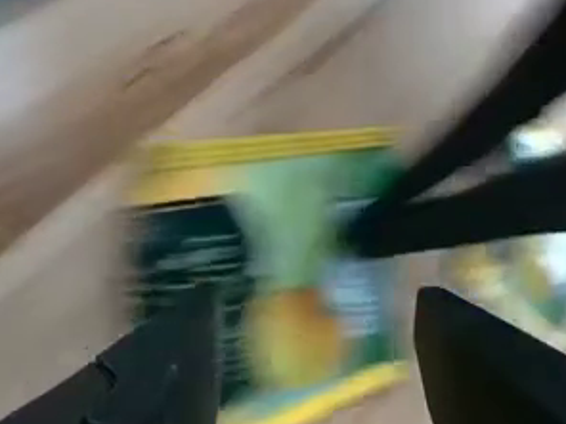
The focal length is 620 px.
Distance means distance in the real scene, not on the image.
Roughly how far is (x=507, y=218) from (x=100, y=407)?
97mm

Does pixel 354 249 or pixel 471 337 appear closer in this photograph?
pixel 471 337

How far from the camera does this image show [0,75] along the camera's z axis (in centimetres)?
9.6

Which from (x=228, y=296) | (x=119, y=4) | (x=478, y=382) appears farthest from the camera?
(x=228, y=296)

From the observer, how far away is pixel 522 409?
0.235ft

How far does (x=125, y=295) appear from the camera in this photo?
11.3 centimetres

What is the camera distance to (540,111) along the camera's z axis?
0.123m

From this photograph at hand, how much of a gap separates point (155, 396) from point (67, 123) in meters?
0.056

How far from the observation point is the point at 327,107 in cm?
14.3

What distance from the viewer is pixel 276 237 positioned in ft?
0.444

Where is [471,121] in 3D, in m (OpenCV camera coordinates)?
(0.039, -0.019, 0.130)

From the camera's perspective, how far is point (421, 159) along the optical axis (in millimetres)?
137

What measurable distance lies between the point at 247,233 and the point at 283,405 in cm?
4.2

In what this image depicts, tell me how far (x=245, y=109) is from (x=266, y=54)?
0.013m

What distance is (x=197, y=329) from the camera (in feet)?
0.277

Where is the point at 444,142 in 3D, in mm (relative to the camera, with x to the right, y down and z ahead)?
(35, -15, 134)

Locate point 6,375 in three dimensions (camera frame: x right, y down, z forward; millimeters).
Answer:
(-45, 27, 100)

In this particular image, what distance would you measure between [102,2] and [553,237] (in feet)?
0.580

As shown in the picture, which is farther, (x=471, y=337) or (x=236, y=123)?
(x=236, y=123)

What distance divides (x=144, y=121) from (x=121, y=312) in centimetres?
3.5

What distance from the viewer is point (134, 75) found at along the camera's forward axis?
0.111 m

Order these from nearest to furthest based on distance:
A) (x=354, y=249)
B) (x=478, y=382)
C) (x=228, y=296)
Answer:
1. (x=478, y=382)
2. (x=228, y=296)
3. (x=354, y=249)

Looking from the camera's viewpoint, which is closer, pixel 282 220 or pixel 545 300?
pixel 282 220
